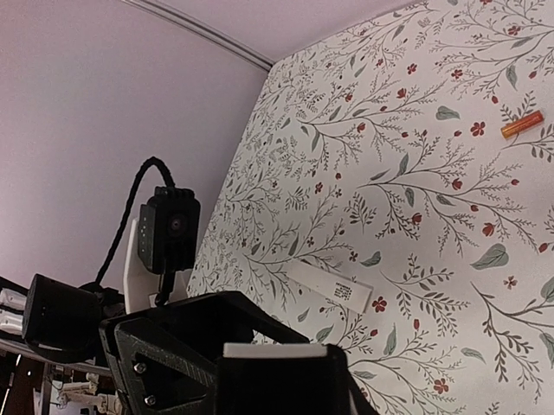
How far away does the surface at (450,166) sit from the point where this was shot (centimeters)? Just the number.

25.4

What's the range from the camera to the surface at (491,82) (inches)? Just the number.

9.0

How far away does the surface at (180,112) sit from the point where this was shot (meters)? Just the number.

0.726

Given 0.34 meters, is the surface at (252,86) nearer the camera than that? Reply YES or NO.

NO

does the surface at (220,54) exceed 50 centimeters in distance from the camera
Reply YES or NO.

YES

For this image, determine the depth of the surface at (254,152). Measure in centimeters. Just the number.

65.5

